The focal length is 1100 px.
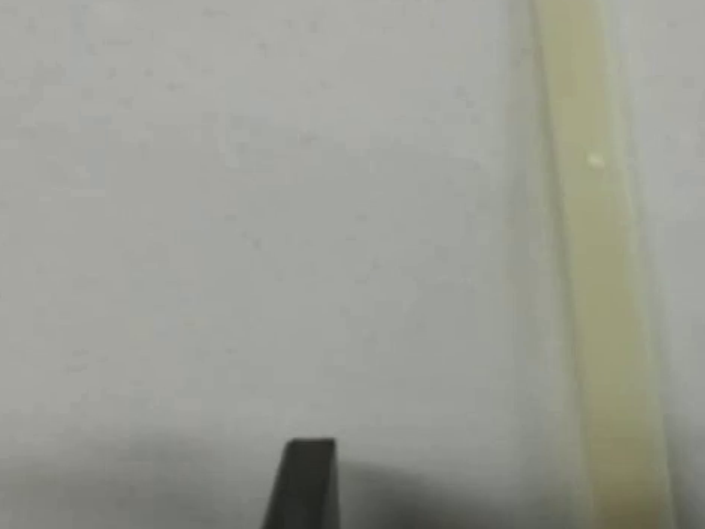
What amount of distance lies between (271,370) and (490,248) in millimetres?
40

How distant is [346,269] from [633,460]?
5.7cm

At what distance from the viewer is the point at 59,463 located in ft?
0.595

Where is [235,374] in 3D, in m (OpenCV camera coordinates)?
(-0.019, 0.018, 0.176)

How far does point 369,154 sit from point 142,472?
65 mm

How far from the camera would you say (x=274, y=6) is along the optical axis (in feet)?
0.524

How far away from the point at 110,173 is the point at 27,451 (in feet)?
0.160

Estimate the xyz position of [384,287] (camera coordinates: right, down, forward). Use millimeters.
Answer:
(5, 4, 171)

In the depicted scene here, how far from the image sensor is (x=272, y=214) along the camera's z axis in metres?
0.168

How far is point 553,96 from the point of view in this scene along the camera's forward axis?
0.531 ft

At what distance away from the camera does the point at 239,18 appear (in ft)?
0.527

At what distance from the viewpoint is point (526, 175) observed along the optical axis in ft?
0.543

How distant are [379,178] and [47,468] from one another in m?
0.073

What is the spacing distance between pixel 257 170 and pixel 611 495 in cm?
7.8

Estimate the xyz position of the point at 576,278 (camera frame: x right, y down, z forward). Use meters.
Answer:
(0.035, 0.002, 0.169)

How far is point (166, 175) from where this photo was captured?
0.167m

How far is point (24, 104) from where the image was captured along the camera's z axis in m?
0.165

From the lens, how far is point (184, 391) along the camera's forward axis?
0.177 m
